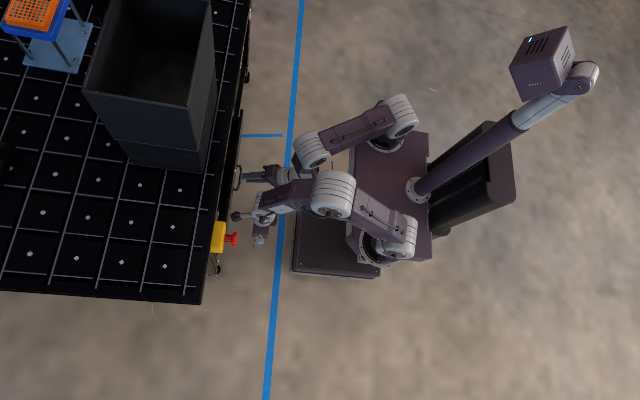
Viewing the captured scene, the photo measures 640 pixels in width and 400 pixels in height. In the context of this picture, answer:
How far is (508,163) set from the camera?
937 millimetres

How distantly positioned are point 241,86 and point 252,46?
480 mm

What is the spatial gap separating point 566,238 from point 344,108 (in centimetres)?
170.5

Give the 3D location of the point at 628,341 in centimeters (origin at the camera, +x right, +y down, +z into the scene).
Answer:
(193.9, 88.9, 228.4)

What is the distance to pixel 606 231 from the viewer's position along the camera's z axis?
250.5 centimetres

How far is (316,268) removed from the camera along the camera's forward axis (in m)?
1.742

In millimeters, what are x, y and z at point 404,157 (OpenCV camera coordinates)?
(279, -140, 1201)

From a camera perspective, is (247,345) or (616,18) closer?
(247,345)

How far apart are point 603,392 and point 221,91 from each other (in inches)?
105.04

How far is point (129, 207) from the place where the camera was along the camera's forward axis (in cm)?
91.5

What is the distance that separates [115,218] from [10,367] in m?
1.260

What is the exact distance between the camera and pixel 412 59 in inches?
101.52

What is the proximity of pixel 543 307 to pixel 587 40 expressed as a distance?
7.700 feet

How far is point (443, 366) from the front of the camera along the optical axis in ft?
6.498

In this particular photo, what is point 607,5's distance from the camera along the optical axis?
3.271m

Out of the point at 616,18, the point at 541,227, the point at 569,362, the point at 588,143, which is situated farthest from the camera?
the point at 616,18

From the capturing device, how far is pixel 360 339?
6.319ft

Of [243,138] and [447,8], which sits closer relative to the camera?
[243,138]

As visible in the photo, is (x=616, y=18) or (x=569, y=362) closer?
(x=569, y=362)

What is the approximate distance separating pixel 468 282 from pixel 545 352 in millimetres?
601

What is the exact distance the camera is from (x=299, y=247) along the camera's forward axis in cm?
175.3

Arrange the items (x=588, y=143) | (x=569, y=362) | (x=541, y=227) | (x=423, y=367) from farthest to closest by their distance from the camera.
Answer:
(x=588, y=143) > (x=541, y=227) > (x=569, y=362) > (x=423, y=367)

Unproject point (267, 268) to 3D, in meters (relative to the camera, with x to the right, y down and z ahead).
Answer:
(-0.279, 0.364, 1.929)
